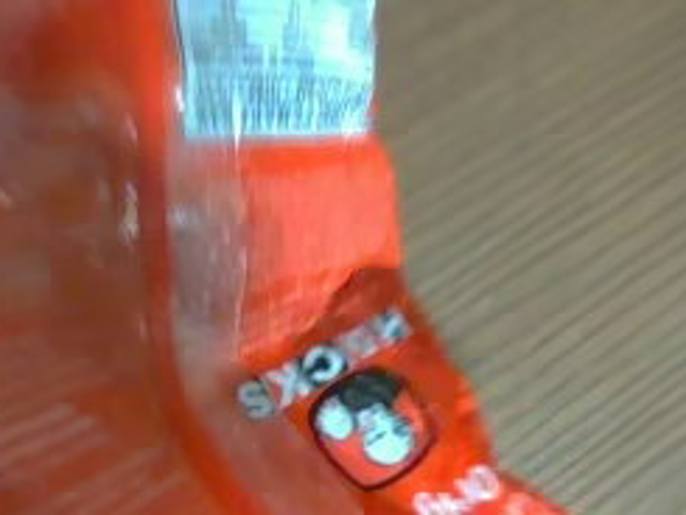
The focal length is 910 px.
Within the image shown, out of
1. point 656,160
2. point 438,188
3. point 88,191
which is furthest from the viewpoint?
point 656,160

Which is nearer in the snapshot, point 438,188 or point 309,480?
point 309,480

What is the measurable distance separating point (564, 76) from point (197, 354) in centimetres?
9.9

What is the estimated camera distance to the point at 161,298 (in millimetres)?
121

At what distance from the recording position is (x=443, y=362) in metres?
0.144

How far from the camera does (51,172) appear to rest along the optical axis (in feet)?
0.378

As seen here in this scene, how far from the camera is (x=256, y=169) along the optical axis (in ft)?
0.408

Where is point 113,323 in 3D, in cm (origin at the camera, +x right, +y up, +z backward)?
(-3.0, -0.9, -12.1)

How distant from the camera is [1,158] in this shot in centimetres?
11.4

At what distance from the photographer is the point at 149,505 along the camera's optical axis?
120 millimetres

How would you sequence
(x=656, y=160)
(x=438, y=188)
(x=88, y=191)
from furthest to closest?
(x=656, y=160)
(x=438, y=188)
(x=88, y=191)

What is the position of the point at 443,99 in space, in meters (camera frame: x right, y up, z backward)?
(0.019, 0.030, -0.171)

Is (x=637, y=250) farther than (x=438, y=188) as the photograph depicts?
Yes

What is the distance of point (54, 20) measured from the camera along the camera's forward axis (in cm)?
11.0

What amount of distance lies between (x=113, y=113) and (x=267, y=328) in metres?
0.036

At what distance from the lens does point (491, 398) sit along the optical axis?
0.598 feet

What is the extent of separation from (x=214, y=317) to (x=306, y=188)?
0.023 meters

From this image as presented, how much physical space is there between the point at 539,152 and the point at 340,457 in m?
0.082

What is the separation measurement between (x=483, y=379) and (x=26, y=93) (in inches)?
4.14

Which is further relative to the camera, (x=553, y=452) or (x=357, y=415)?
(x=553, y=452)

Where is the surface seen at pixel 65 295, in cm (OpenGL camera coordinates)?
(-3.5, -0.5, -12.0)

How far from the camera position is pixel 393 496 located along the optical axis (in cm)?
13.0

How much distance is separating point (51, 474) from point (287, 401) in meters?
0.032
